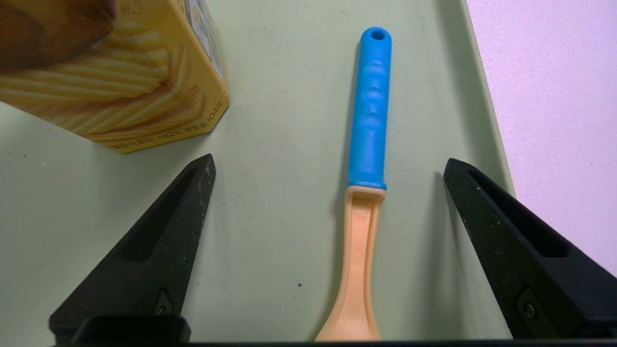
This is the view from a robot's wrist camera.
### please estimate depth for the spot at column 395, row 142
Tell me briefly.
5.3 inches from the camera.

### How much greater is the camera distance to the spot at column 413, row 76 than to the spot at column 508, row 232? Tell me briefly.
Around 2.3 inches, I think.

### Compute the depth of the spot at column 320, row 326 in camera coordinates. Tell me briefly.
Roughly 4.7 inches.

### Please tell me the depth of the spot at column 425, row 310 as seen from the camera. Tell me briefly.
It's 4.7 inches away.

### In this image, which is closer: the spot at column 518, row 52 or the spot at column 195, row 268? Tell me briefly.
Closer: the spot at column 195, row 268

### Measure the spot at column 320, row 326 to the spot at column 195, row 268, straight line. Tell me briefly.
approx 2.1 inches

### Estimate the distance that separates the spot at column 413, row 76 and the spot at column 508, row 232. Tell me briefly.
Around 3.3 inches.

